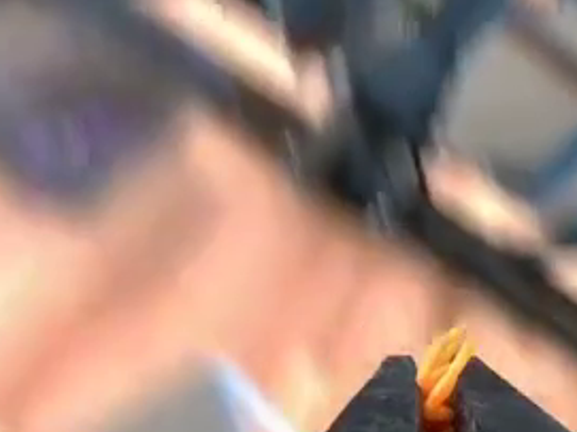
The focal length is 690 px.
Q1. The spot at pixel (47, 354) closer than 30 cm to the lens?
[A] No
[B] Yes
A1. A

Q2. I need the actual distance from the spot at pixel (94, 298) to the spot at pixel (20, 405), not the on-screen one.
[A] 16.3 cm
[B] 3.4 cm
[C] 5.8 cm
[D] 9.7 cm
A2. D

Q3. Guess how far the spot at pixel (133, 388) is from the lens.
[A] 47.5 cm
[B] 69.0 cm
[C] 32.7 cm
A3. A

